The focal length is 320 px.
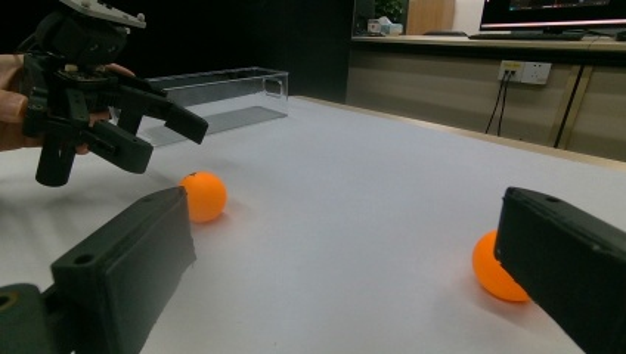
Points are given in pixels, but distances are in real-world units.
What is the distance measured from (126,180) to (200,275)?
18.6 cm

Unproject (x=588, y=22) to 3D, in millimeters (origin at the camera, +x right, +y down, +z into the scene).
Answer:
(1108, -618, 1283)

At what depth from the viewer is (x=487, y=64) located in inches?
53.52

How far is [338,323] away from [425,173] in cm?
21.3

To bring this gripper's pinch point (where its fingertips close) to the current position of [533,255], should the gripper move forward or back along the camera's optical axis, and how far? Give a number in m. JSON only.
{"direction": "back", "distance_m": 0.043}

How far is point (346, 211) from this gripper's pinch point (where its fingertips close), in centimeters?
16.4

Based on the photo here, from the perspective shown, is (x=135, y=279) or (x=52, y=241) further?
(x=52, y=241)

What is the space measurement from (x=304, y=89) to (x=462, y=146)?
0.815 m

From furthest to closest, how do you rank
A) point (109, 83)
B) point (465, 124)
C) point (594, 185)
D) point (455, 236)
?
point (465, 124), point (594, 185), point (109, 83), point (455, 236)

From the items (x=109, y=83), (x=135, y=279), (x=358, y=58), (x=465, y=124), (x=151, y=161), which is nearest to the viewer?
(x=135, y=279)

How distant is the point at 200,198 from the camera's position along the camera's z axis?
238 millimetres

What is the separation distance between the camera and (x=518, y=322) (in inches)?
6.68

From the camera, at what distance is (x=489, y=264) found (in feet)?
0.589

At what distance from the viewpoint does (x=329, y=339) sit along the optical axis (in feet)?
0.536

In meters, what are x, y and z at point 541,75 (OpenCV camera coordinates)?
(0.881, -0.388, 1.227)

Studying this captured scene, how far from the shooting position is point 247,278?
0.205 m

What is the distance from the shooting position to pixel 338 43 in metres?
1.223

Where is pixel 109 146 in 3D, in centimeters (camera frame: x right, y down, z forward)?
(-13.2, -1.9, 20.8)

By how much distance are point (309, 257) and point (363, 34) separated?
2.044 m

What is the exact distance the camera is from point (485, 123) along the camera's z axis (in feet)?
4.736

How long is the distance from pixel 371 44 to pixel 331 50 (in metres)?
0.622

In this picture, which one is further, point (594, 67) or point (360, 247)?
point (594, 67)

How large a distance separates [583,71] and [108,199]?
4.969 feet

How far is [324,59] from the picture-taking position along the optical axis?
1.180m

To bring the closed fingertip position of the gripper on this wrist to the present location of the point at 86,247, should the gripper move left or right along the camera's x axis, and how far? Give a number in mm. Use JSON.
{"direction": "left", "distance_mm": 51}

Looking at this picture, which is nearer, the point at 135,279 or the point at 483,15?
the point at 135,279

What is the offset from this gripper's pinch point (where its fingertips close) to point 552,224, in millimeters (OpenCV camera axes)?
(40, 3, -48)
